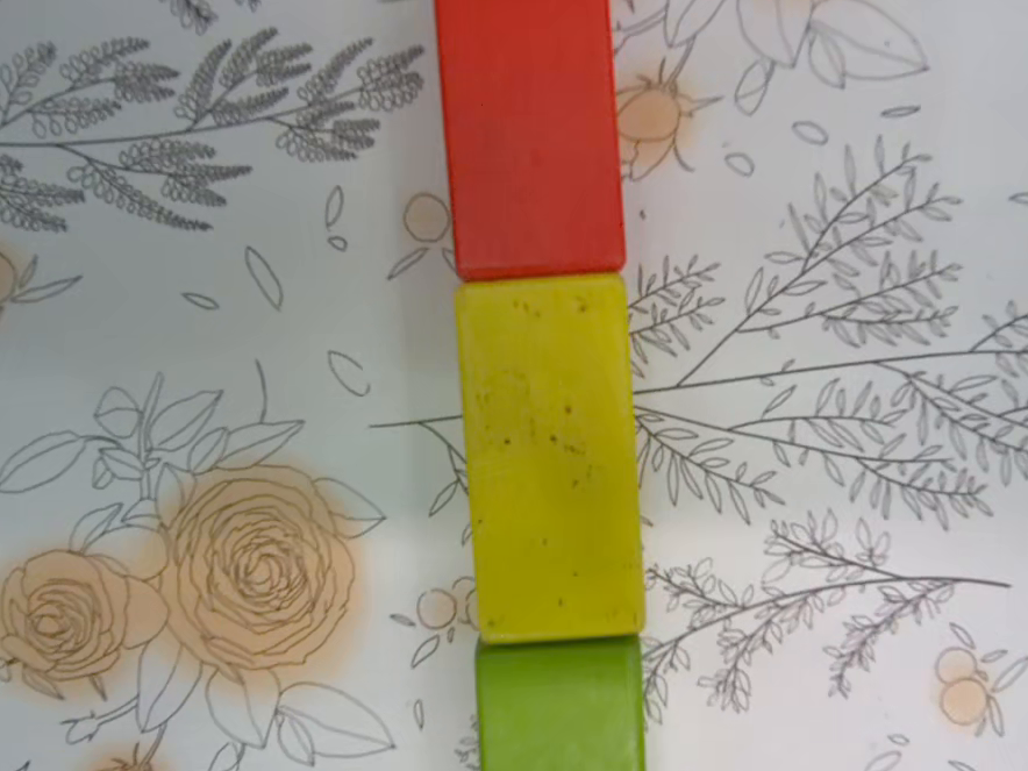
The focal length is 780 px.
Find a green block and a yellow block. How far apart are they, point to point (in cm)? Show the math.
Green block: at (558, 692), depth: about 13.8 cm
Yellow block: at (543, 328), depth: about 13.4 cm
Difference in the image plane: about 6.0 cm
Depth difference = 13.8 - 13.4 = 0.4 cm
Distance = sqrt(difference in the image plane^2 + depth difference^2) = sqrt(6.0^2 + 0.4^2) = 6.0 cm
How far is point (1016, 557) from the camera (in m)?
0.17
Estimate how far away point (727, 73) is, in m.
0.16
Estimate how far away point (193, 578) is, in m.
0.17
